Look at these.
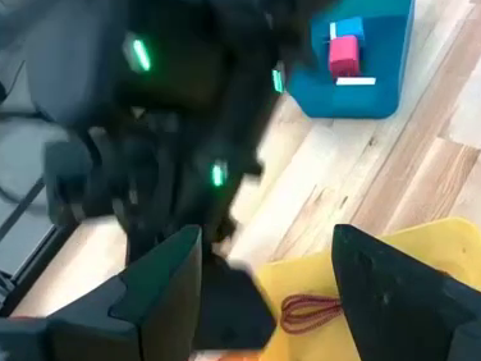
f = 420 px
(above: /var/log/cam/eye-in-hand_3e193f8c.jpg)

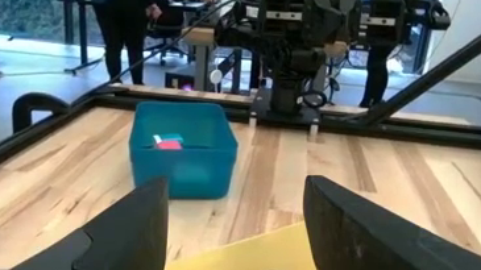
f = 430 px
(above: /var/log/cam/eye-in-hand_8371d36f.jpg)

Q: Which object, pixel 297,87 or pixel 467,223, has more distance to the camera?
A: Pixel 297,87
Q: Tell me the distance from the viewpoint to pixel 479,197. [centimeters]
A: 57.1 cm
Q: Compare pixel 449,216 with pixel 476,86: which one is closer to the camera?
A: Pixel 449,216
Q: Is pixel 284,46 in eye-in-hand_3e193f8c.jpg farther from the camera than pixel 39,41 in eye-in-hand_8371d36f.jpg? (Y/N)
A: N
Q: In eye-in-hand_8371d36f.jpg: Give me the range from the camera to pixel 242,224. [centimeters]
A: 46.5 cm
